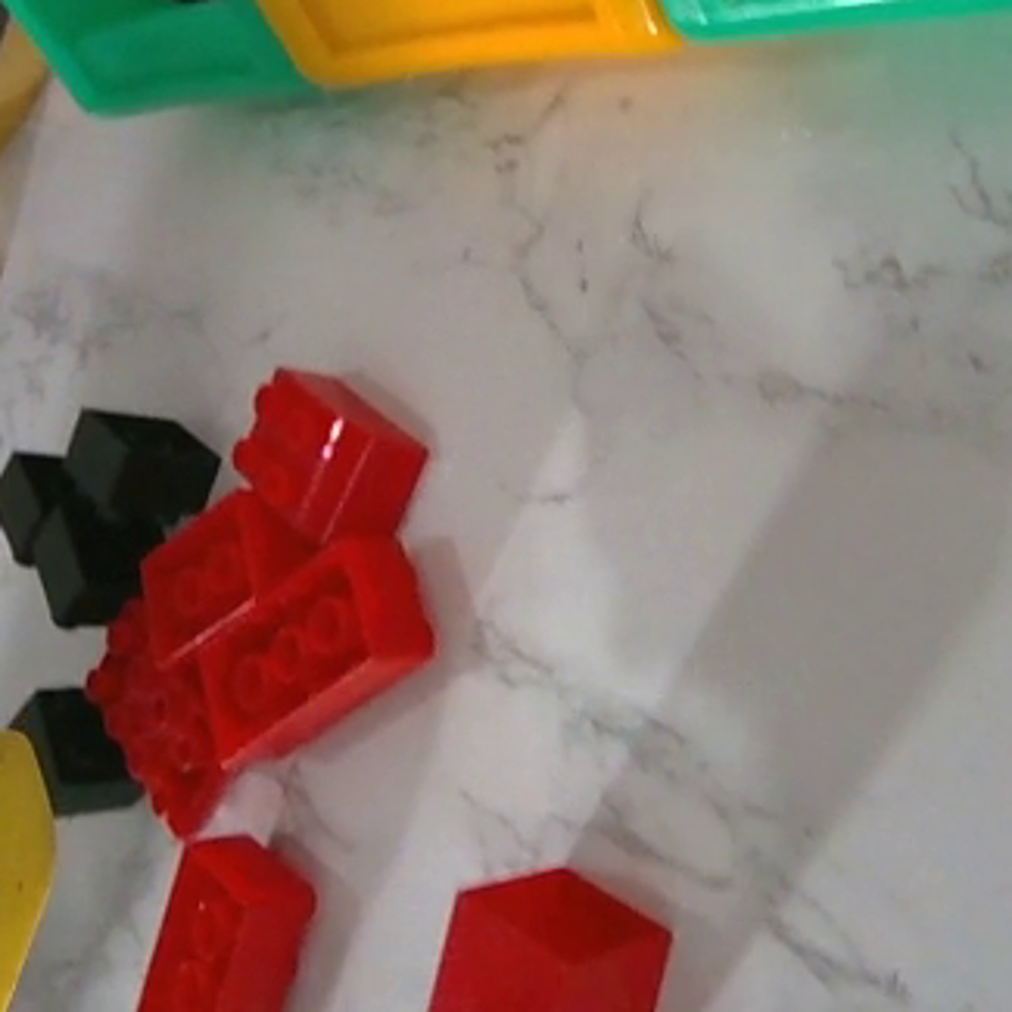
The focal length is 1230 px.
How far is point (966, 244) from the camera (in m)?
0.23
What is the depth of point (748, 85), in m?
0.27
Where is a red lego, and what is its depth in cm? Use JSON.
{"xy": [241, 910], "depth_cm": 29.1}
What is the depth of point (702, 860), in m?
0.24
